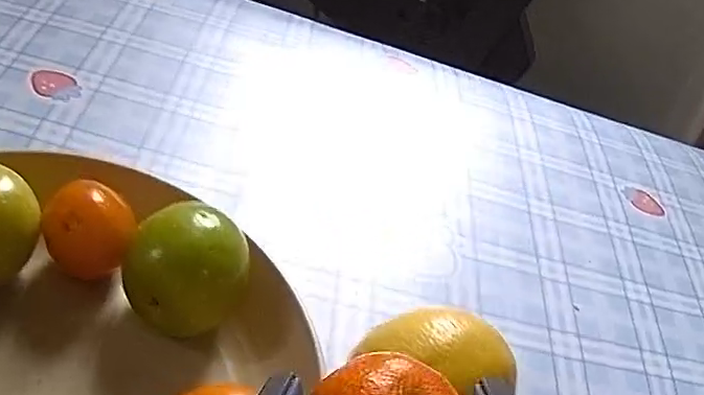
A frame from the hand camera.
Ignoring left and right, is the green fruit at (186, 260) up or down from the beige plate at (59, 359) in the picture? up
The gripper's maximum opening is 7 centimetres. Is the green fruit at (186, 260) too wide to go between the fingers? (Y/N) N
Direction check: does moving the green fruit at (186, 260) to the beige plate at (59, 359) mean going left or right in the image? left
